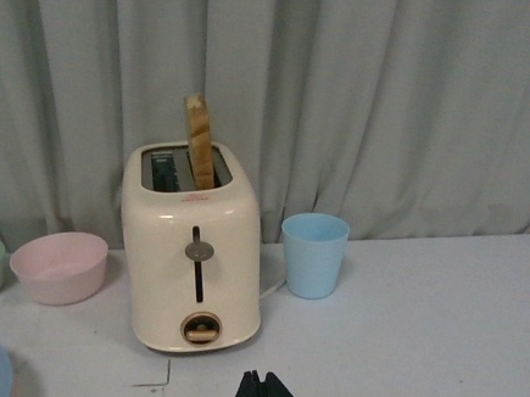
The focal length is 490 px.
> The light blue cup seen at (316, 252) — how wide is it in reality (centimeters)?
6.7 cm
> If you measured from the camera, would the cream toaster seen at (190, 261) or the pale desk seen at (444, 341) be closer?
the cream toaster
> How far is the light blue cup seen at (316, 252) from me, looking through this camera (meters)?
0.540 m
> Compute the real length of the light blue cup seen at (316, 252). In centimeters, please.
10.4 cm
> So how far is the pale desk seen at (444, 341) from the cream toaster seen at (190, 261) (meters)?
0.291 m
